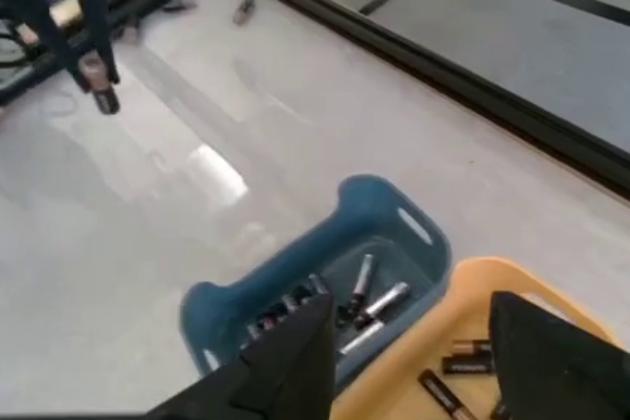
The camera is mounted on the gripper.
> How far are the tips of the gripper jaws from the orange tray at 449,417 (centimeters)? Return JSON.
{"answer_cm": 18.6}
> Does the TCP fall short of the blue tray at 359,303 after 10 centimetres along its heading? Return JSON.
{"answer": true}
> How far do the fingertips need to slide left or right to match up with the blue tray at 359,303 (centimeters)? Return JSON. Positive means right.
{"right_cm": -1.7}
